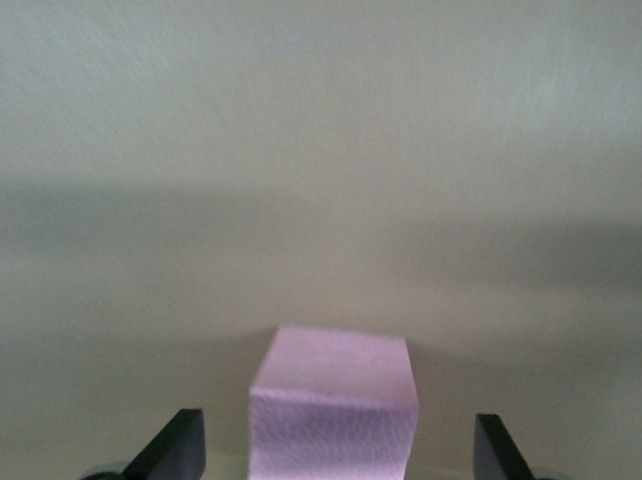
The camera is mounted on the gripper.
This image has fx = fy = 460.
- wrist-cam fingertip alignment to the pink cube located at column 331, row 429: 0.003 m left and 0.004 m up
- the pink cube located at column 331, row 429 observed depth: 0.161 m
